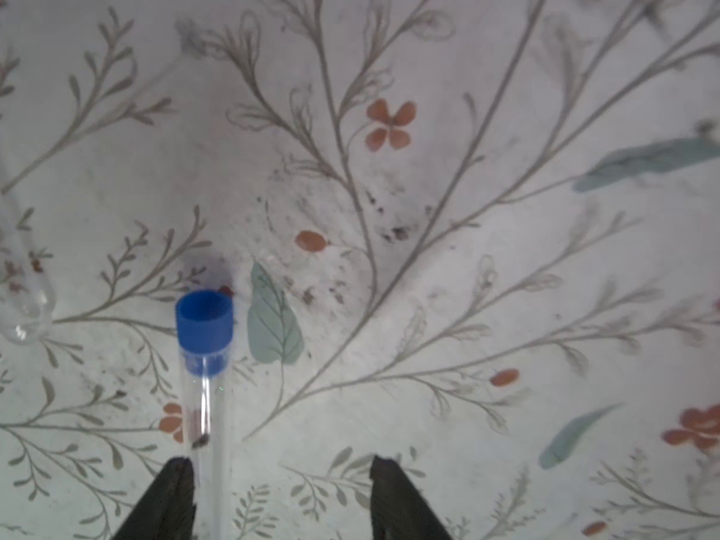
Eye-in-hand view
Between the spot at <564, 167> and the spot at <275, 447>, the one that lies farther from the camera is the spot at <275, 447>.
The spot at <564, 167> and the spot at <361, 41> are 2 in apart.
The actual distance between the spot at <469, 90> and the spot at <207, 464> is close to 5 in.
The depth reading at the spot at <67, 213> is 4 in.
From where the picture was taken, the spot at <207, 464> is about 5 in away.
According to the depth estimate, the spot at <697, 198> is 4 in from the camera.
